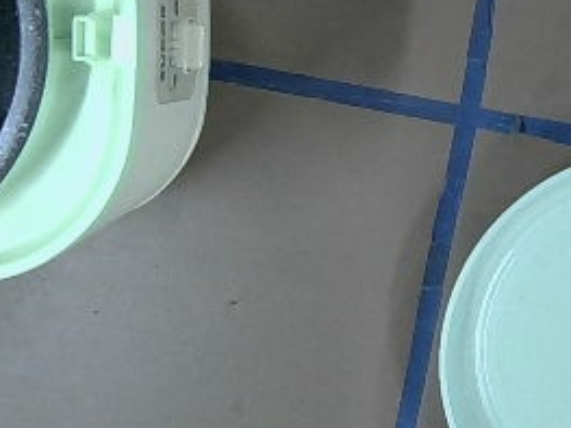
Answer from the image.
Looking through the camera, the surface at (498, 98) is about 466 millimeters away.
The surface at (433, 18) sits 465 millimeters from the camera.
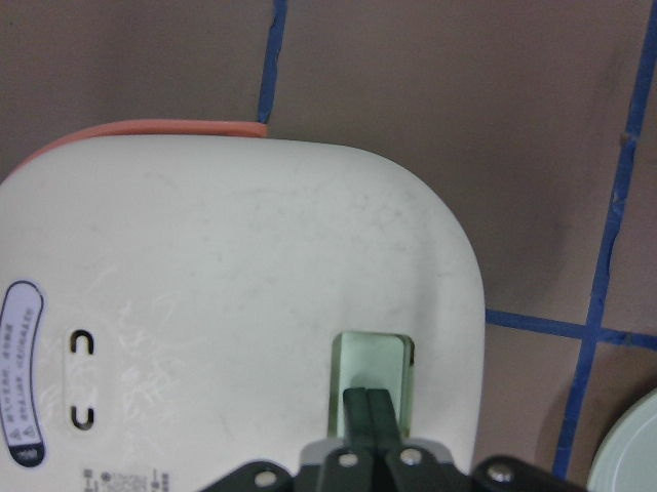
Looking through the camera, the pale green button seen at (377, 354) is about 147 millimeters away.
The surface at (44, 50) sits 336 millimeters from the camera.
